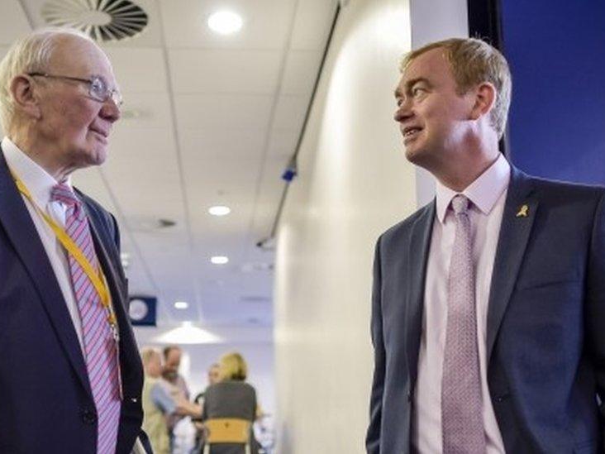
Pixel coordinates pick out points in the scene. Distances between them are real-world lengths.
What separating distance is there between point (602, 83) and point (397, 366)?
3.54 ft

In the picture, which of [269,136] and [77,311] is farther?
[269,136]

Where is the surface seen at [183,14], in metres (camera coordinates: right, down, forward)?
(-0.60, -1.06, 3.75)

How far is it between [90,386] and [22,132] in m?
0.61

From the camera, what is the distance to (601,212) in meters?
1.48

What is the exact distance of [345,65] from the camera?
3.62 meters

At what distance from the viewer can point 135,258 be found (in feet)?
31.8

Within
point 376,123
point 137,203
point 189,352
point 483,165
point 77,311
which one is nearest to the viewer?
point 77,311

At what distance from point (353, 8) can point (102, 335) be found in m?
2.36

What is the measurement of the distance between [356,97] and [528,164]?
4.31ft

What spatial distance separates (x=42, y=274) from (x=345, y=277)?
2.20 meters

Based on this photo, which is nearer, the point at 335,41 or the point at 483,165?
the point at 483,165

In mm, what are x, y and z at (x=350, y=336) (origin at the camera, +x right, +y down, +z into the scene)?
(206, 478, 3298)

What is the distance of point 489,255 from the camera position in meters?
1.59

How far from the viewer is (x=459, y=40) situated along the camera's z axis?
1.81 m

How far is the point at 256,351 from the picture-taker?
55.2 feet

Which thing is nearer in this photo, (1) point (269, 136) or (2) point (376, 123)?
(2) point (376, 123)

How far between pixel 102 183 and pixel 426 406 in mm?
5441

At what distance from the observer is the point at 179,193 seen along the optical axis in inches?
276

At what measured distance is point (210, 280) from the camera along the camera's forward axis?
1129 cm

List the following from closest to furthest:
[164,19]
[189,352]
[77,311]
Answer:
[77,311], [164,19], [189,352]

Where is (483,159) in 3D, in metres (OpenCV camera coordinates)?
(0.41, -0.15, 1.73)

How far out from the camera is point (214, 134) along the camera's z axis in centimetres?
545
